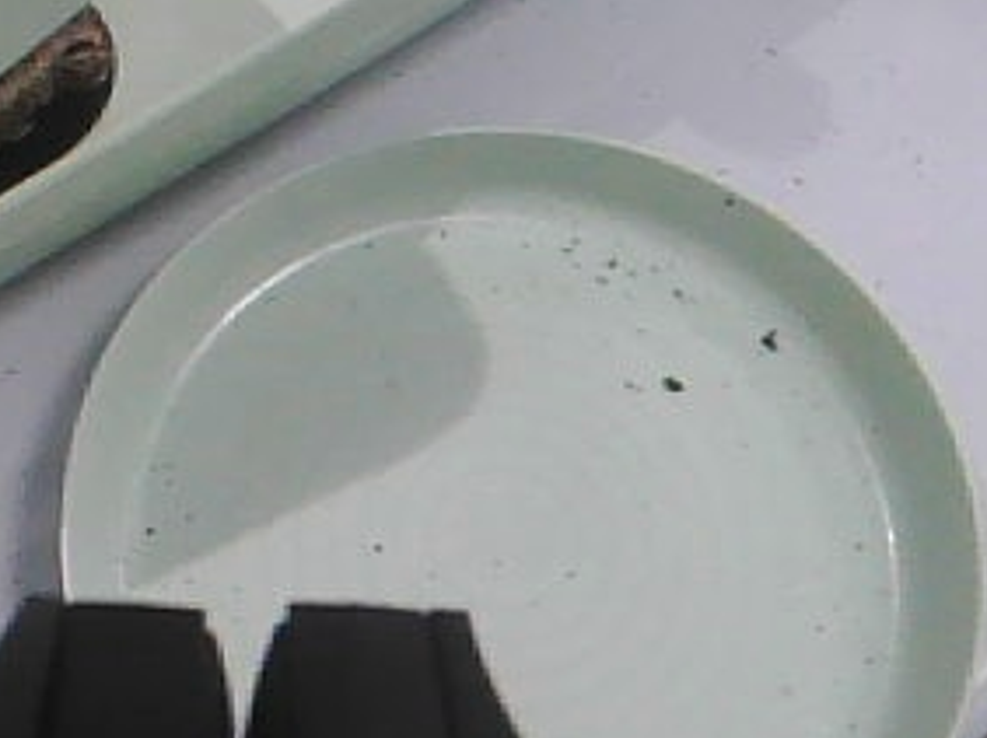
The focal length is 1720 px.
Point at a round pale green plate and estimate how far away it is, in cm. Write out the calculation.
Position in the image: (519, 379)
Endpoints: (179, 256), (953, 729)
Size in pixels = √((953 - 179)² + (729 - 256)²) = 907 px
Real size ≈ 18.2 cm
Depth = focal length × real size / size in pixels = 1720 × 18.2 / 907 = 34.5 cm
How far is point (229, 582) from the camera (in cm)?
36.3
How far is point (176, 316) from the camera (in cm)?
38.0
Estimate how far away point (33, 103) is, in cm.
33.7
